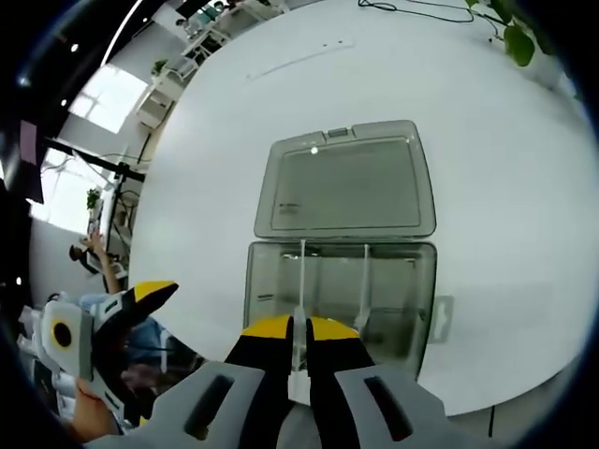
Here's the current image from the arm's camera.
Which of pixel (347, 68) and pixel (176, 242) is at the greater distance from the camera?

pixel (176, 242)

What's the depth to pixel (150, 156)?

2784mm

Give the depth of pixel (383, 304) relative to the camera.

159mm

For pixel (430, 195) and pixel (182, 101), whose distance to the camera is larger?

pixel (182, 101)

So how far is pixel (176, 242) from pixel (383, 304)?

362mm

